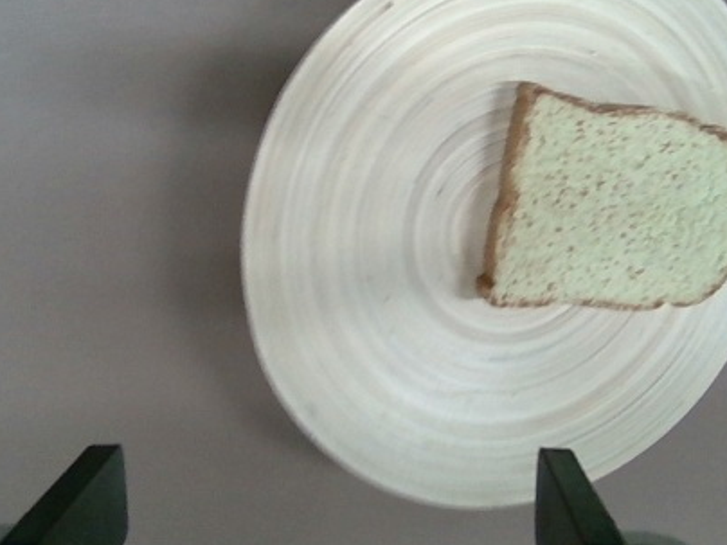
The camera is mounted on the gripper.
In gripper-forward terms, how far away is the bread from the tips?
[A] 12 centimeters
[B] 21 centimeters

B

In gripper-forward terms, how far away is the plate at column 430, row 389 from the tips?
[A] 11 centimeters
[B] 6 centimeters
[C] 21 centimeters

C

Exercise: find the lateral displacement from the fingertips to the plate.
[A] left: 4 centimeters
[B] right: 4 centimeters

B

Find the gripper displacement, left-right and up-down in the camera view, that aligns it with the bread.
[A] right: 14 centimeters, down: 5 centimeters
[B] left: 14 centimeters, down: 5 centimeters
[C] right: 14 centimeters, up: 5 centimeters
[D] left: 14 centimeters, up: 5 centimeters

C

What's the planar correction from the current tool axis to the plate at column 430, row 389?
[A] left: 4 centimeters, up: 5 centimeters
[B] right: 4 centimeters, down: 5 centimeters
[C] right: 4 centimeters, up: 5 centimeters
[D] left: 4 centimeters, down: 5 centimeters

B

